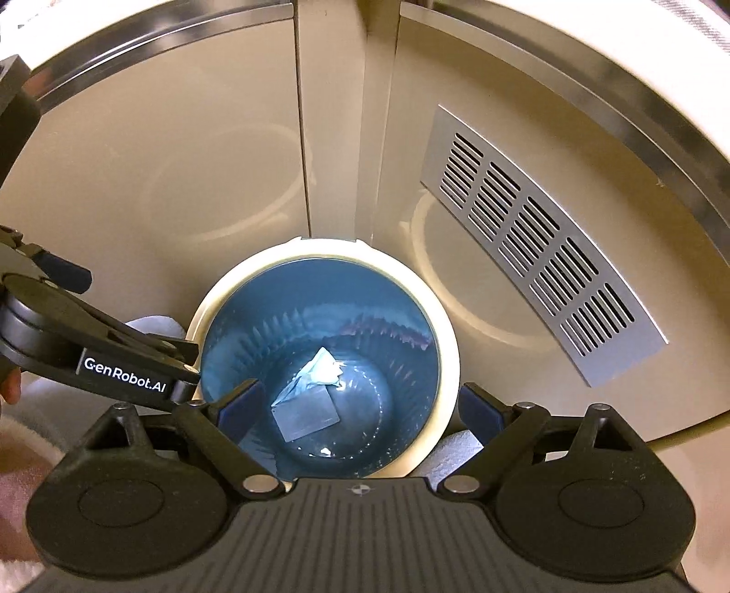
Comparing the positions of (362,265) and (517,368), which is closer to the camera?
(517,368)

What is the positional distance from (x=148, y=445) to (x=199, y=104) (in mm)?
267

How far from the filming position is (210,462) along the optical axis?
2.45 inches

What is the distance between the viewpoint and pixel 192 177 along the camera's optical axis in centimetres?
27.7

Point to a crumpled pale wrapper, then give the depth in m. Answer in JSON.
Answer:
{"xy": [321, 368], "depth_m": 0.555}

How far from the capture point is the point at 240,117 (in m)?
0.26

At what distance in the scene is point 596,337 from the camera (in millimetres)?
181

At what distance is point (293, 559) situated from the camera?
0.126 feet

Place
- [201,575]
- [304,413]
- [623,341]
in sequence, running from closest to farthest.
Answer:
[201,575]
[623,341]
[304,413]

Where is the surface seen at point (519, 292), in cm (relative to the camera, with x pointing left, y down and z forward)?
(-11.7, -0.9, 23.6)

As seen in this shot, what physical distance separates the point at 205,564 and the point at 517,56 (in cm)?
22.8

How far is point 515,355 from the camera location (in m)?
0.27

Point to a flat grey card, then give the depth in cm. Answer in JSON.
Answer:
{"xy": [306, 415], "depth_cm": 51.8}

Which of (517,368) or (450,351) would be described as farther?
(450,351)

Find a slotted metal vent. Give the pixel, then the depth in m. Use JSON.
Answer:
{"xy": [539, 246], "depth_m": 0.199}

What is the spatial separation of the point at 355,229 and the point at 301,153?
6.56 inches

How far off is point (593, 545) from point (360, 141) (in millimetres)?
387

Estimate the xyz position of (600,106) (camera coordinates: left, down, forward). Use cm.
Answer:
(-11.2, -9.4, 11.1)

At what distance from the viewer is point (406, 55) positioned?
0.21m

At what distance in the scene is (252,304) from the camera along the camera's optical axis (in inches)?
16.11
